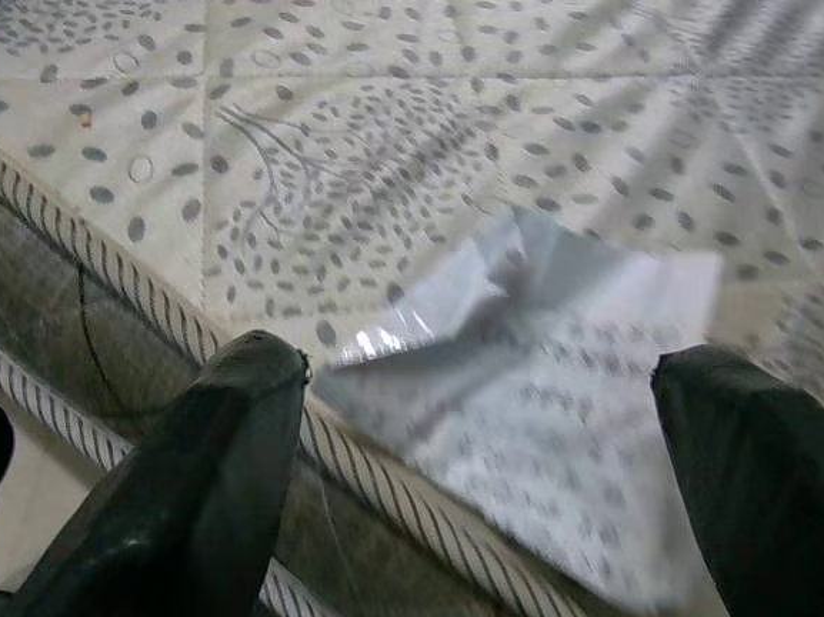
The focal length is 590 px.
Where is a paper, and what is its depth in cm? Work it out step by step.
Pixel: (503, 374)
Opposite edges: (483, 513), (663, 257)
Span in pixels = sqrt((663 - 483)^2 + (513 - 257)^2) = 313 px
Real span ≈ 7.4 cm
Distance from the camera = focal length * real span / span in pixels = 590 * 7.4 / 313 = 13.9 cm
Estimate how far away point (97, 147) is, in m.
0.190
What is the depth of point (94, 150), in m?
0.189
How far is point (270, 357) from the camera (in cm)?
9.3
